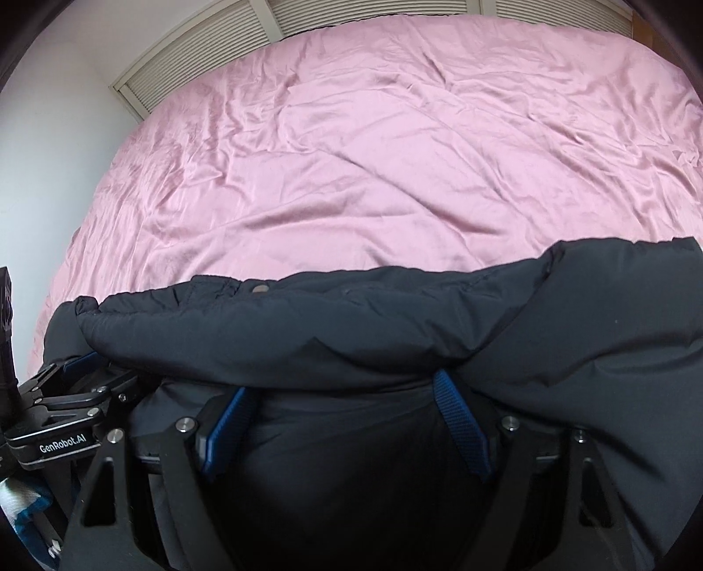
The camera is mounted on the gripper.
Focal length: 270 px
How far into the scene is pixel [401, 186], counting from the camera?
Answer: Somewhere near 206mm.
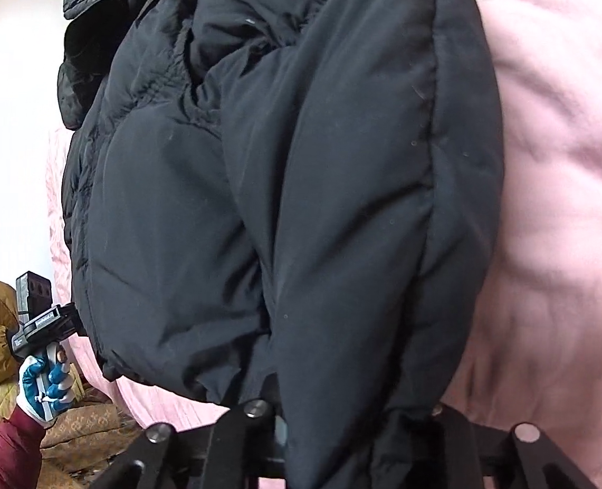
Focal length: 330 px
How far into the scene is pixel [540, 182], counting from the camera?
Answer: Somewhere near 84mm.
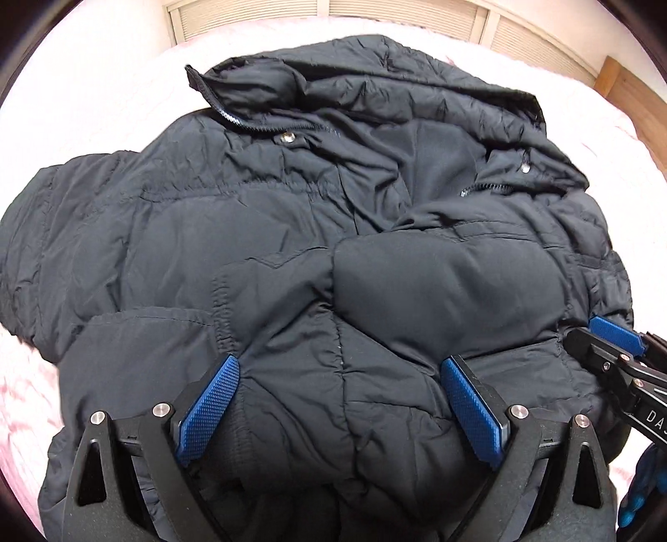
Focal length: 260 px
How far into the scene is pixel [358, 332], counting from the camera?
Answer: Somewhere near 104mm.
